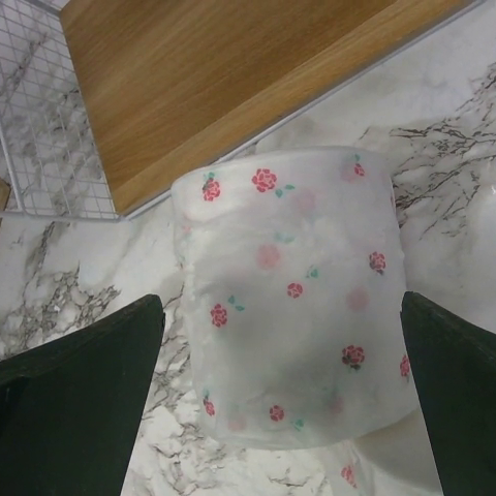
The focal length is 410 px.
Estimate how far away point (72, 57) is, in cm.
33.9
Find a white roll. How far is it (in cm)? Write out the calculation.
Location: (288, 248)
Edges: (278, 152), (312, 445)
Span in the image = sqrt((312 - 278)**2 + (445 - 152)**2) = 295 px
Physical span ~ 11.1 cm
Depth = focal length * physical span / span in the image = 410 * 11.1 / 295 = 15.4 cm
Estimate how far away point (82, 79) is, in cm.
33.5
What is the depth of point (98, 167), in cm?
35.0
